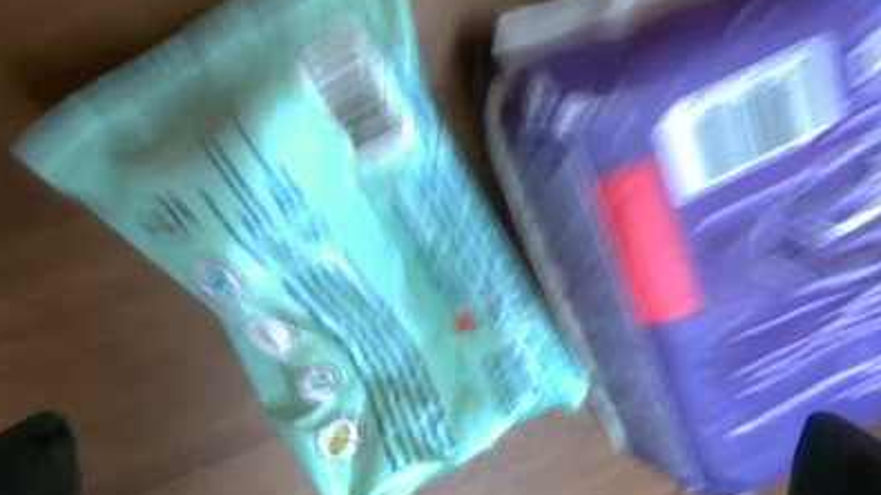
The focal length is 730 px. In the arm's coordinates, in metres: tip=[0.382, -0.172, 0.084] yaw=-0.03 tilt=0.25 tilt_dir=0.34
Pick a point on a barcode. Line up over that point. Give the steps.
Barcode: at (763, 110)
Where the gripper would land: (345, 246)
Gap right in the picture ≈ 0.075 m
Gap up in the picture ≈ 0.034 m
Picture right, in the arm's axes = (cos(yaw), sin(yaw)) = (cos(-0.03), sin(-0.03)) = (1.000, -0.030)
Picture up, in the arm's axes = (-sin(yaw), cos(yaw)) = (0.030, 1.000)
Move = gap right × picture right + gap up × picture up = 0.075 × (1.000, -0.030) + 0.034 × (0.030, 1.000) = (0.076, 0.032) m
Target = tip + move = (0.382, -0.172) + (0.076, 0.032) = (0.458, -0.140) m
Distance to move = √(0.076² + 0.032²) = 0.082 m
Lined up already (within 0.02 m)? 0.082 ≥ 0.02, so no
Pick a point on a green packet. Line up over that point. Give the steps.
Green packet: at (257, 152)
Where the gripper would land: (345, 246)
Gap right in the picture ≈ -0.017 m
Gap up in the picture ≈ 0.023 m
Picture right, in the arm's axes = (cos(yaw), sin(yaw)) = (cos(-0.03), sin(-0.03)) = (1.000, -0.030)
Picture up, in the arm's axes = (-sin(yaw), cos(yaw)) = (0.030, 1.000)
Move = gap right × picture right + gap up × picture up = -0.017 × (1.000, -0.030) + 0.023 × (0.030, 1.000) = (-0.016, 0.024) m
Target = tip + move = (0.382, -0.172) + (-0.016, 0.024) = (0.366, -0.148) m
Distance to move = √((-0.016)² + 0.024²) = 0.029 m
Lined up already (within 0.02 m)? 0.029 ≥ 0.02, so no
